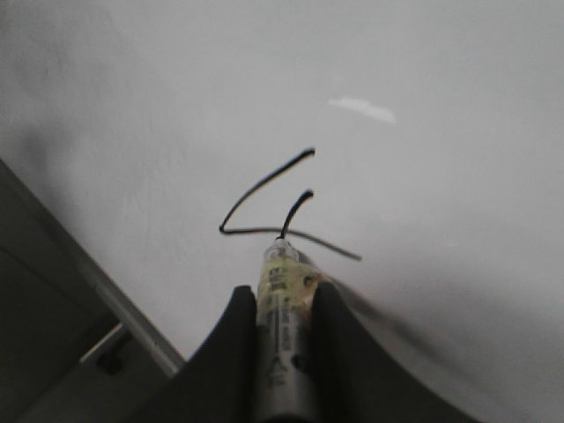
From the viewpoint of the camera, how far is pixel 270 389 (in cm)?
8.2

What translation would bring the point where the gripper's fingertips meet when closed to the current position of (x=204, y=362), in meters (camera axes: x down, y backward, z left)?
(-0.003, 0.039, 0.015)

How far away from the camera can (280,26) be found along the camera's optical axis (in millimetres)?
188

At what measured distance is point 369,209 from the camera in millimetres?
167

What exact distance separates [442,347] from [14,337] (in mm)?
1259

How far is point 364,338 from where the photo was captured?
0.283 ft

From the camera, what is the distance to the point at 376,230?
166 mm

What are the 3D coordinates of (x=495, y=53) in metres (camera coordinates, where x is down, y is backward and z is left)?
(-0.045, -0.132, -0.064)

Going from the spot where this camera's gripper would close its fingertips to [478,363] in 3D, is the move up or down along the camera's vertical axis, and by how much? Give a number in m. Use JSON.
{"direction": "down", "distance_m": 0.022}

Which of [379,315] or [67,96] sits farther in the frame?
[67,96]

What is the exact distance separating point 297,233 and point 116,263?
0.612 feet

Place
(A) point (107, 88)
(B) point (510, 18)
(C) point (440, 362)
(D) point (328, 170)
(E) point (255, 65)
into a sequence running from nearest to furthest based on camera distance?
(B) point (510, 18), (C) point (440, 362), (D) point (328, 170), (E) point (255, 65), (A) point (107, 88)

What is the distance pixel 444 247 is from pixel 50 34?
0.336 metres

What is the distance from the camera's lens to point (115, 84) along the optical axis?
0.285 m

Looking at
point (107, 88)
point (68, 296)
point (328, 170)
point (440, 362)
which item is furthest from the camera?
point (68, 296)

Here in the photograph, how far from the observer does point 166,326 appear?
0.938 feet

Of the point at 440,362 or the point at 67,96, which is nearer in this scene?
the point at 440,362

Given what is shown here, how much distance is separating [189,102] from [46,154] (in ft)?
0.719

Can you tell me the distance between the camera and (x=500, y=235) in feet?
0.445

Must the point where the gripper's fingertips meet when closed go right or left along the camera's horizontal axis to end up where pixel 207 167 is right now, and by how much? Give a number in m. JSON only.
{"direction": "left", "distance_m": 0.043}

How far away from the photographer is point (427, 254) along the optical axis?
153 mm

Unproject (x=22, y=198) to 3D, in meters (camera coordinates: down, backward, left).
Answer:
(-0.004, -0.446, 0.270)

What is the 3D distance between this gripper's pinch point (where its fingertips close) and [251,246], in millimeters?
103

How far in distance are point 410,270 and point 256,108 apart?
0.101 metres

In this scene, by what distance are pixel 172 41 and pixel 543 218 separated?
0.201 meters

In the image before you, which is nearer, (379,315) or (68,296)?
(379,315)

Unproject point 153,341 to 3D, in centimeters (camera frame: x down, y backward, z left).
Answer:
(9.4, -29.3, 8.9)
